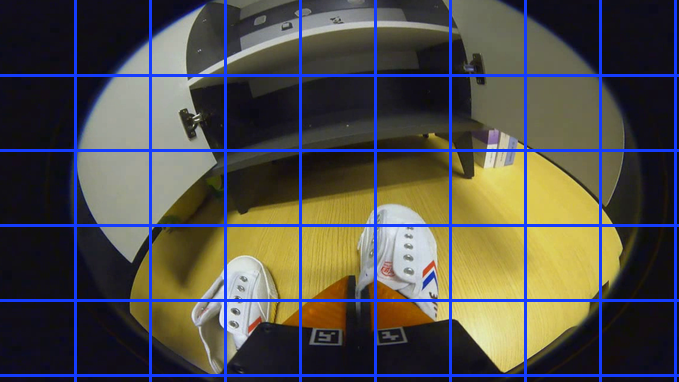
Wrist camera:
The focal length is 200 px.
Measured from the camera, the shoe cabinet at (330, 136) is 264 millimeters away.
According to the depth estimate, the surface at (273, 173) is 504 millimeters from the camera.
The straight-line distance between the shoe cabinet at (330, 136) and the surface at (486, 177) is 321 millimeters.
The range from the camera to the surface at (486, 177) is 302 millimeters.
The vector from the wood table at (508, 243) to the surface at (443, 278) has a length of 121 millimeters.
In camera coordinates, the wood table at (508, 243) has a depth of 175 millimeters.
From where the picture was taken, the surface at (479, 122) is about 216 millimeters away.
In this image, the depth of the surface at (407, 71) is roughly 402 millimeters.
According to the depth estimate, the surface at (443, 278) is 174 millimeters from the camera.
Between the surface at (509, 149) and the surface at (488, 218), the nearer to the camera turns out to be the surface at (488, 218).
